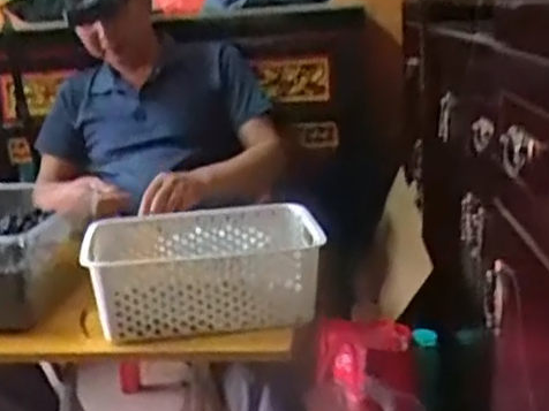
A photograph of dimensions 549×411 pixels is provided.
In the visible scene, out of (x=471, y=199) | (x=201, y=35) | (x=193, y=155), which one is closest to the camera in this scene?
(x=471, y=199)

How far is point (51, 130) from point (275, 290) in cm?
100.6

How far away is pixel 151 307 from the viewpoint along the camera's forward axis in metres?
0.991

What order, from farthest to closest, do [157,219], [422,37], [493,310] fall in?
[422,37] > [157,219] > [493,310]

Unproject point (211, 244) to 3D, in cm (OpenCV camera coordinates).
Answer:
(-9.4, 5.9, 117.9)

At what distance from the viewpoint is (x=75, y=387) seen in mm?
1343

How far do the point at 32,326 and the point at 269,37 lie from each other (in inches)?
40.38

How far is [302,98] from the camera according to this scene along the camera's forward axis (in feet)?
6.204

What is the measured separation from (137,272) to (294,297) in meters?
0.200

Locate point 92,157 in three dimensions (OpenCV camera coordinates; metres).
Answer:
(-0.410, -0.109, 1.775)

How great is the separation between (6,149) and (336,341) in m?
0.951

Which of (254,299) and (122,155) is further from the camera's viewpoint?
(122,155)

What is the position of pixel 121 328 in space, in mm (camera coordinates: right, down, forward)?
(-193, 156, 990)

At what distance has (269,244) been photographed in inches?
46.27

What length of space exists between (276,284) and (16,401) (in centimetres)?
61.0

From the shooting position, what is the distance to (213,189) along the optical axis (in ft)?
5.262

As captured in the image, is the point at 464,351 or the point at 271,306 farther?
the point at 464,351

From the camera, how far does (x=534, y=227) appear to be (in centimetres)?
86.2

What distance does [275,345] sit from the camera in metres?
0.989

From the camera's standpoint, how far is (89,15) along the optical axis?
1581mm

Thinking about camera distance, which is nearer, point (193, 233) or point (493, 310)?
point (493, 310)

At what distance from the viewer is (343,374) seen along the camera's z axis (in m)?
1.538

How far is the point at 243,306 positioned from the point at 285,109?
93.4 cm
